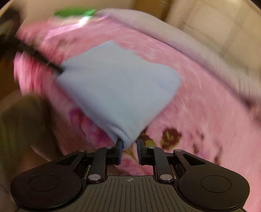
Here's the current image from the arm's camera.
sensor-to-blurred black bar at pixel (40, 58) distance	19.1 cm
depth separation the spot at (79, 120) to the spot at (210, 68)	42.7 cm
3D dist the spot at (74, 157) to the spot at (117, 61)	24.0 cm
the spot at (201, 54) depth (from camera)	64.0 cm
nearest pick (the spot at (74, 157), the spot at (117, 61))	the spot at (74, 157)
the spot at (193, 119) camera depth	27.3 cm
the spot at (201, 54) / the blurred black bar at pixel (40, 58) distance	86.7 cm
